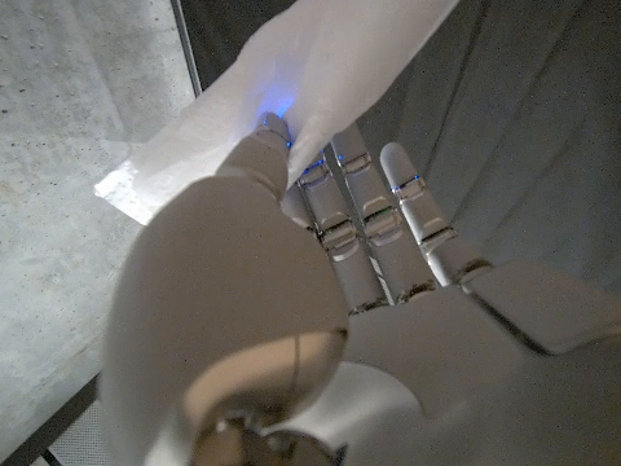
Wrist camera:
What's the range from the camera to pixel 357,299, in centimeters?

about 10.9 centimeters

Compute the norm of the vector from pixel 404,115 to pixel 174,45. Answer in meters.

about 0.744 meters

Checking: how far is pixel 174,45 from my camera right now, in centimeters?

about 90.1 centimeters

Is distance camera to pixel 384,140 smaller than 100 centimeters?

yes

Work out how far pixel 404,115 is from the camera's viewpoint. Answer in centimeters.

about 55.9 centimeters

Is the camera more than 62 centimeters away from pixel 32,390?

yes

